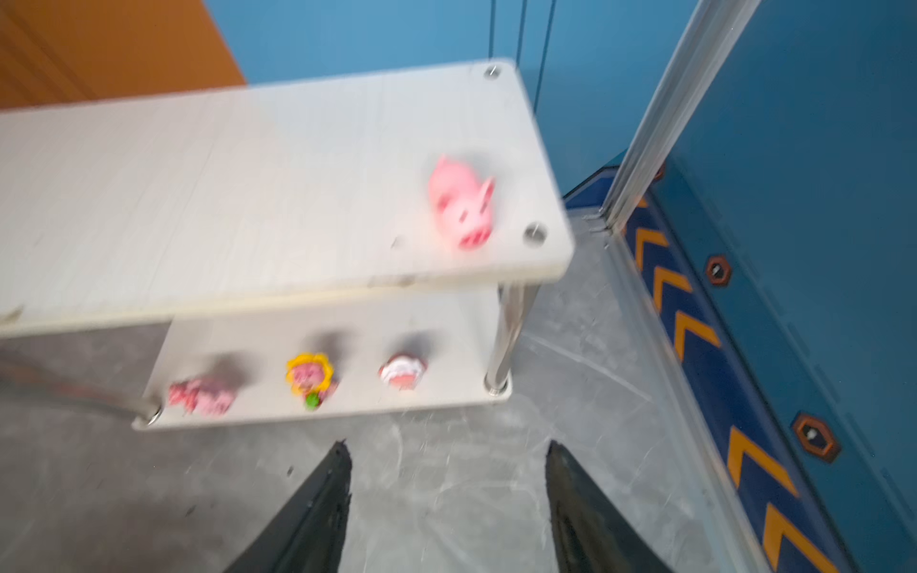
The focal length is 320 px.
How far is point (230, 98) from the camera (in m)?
0.27
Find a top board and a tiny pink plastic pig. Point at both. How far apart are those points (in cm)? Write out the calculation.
Top board: at (198, 204), depth ≈ 20.6 cm
Tiny pink plastic pig: at (460, 197), depth ≈ 16.4 cm
Gap across the image ≈ 16.6 cm
Depth gap = 20.6 - 16.4 = 4.2 cm
Straight-line distance = √(gap across the image² + depth gap²) = √(16.6² + 4.2²) = 17.1 cm
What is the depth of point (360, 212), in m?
0.19
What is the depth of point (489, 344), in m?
0.45
